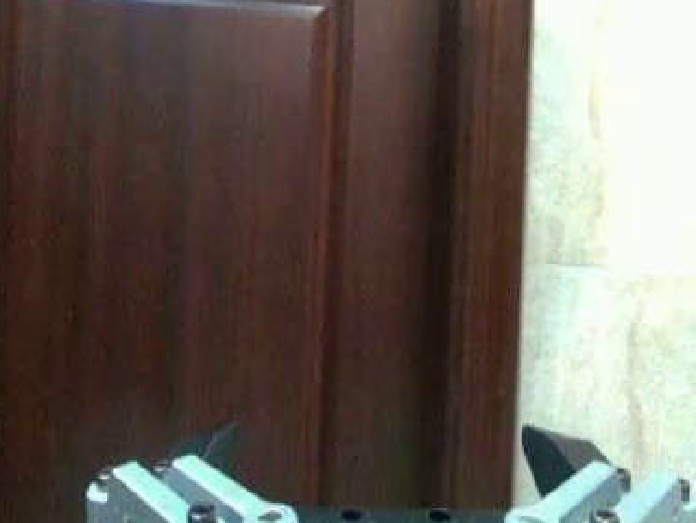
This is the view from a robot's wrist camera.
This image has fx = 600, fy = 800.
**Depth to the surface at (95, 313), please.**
70.6 centimetres

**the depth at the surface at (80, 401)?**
70.9 centimetres

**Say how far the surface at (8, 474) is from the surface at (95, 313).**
17.3 centimetres

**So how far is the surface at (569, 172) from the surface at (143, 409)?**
52.6 centimetres

